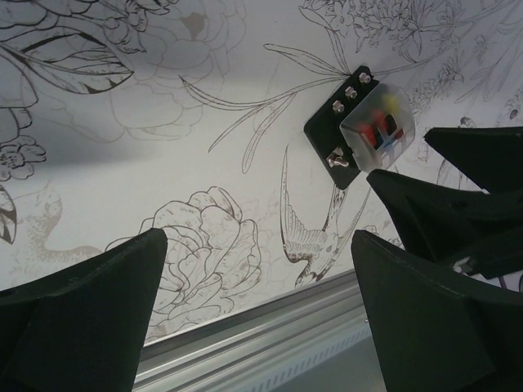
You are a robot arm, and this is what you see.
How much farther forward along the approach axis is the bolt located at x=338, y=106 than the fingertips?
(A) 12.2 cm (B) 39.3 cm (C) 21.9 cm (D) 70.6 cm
(A)
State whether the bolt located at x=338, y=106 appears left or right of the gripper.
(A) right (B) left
(A)
